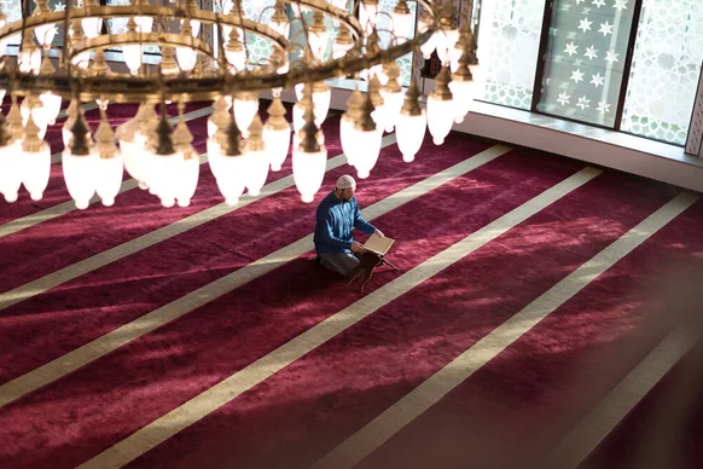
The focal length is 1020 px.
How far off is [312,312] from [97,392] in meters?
1.48

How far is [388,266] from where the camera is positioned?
23.1 ft

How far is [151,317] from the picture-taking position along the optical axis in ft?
20.6

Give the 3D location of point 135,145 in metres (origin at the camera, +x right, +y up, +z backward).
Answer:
(-0.62, 0.25, -2.93)

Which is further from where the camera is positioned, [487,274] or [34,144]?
[487,274]

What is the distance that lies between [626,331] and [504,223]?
1.68 m

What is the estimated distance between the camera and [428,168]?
28.9ft

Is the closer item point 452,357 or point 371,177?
point 452,357

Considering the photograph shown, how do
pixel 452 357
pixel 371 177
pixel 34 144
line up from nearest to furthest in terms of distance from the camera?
pixel 34 144, pixel 452 357, pixel 371 177

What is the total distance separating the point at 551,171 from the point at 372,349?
3535mm

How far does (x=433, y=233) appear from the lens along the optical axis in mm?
7577

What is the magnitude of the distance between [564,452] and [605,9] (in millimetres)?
4870

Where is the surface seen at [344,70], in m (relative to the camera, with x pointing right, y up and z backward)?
(-0.02, 0.49, -3.04)

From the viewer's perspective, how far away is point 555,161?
30.1 feet

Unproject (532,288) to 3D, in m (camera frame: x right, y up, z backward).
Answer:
(1.21, -0.36, -6.85)

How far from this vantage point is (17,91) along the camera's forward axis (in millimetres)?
2858

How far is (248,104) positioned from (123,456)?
7.76 ft

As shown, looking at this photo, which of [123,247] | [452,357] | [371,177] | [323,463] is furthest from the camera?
[371,177]

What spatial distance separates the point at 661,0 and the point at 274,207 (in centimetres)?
371

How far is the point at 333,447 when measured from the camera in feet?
17.1

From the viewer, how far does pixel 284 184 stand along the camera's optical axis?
831 centimetres

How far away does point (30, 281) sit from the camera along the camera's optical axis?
6646 millimetres

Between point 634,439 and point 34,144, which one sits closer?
point 34,144
